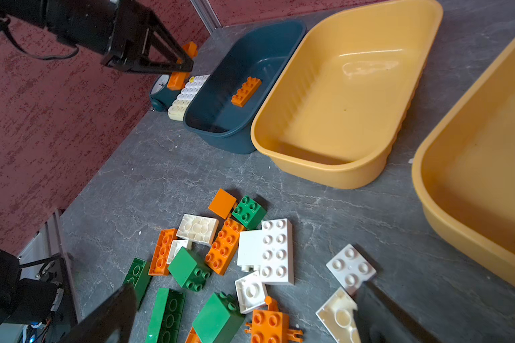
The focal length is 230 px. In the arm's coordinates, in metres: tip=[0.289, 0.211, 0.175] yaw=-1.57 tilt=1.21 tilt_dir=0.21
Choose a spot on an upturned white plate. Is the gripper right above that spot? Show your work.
Upturned white plate: pixel (337, 317)
Where the gripper would land: (328, 338)
Offset right in the picture ≈ 0.014 m
Offset up in the picture ≈ 0.011 m
Picture right, in the arm's axes = (cos(yaw), sin(yaw)) = (cos(-1.57), sin(-1.57)) = (0.001, -1.000)
Picture up, in the arm's axes = (-sin(yaw), cos(yaw)) = (1.000, 0.001)
Move = offset right × picture right + offset up × picture up = 0.014 × (0.001, -1.000) + 0.011 × (1.000, 0.001) = (0.011, -0.014) m
New position = tip + move = (0.289, 0.211) + (0.011, -0.014) = (0.300, 0.197) m
Length of the move = √(0.011² + (-0.014)²) = 0.018 m
Lined up (within 0.02 m)? 0.018 < 0.02, so yes
